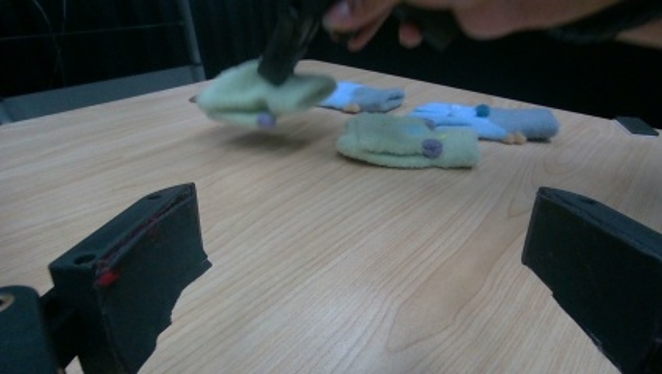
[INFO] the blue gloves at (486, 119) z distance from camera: 33.2 centimeters.
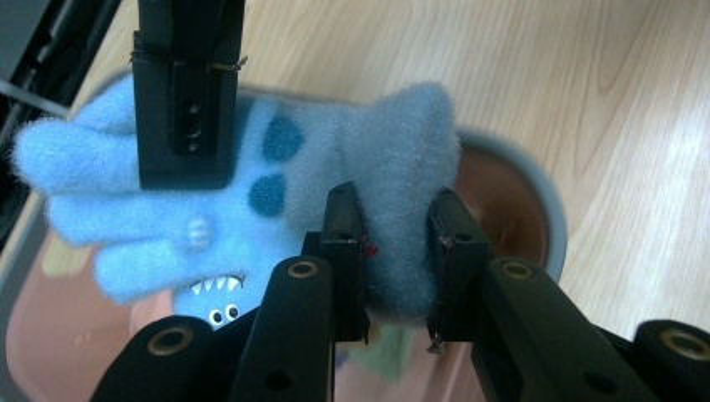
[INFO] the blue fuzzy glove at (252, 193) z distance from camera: 10.5 centimeters.
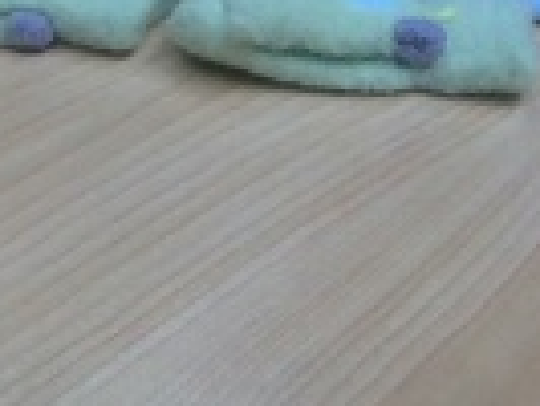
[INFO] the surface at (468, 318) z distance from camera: 19.8 centimeters.
